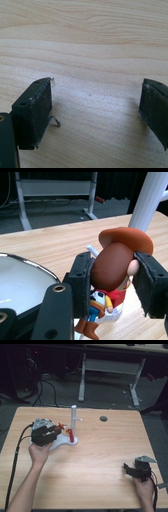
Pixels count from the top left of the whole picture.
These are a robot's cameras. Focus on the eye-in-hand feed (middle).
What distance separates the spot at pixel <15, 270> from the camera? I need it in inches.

7.7 in

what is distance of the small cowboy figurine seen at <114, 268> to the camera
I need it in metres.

0.091 m

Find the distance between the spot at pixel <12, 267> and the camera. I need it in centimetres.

19.3 cm

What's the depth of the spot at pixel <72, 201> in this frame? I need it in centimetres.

226.6 cm

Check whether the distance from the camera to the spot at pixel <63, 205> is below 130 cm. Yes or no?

no

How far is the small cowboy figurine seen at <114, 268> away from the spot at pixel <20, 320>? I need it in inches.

2.2 in

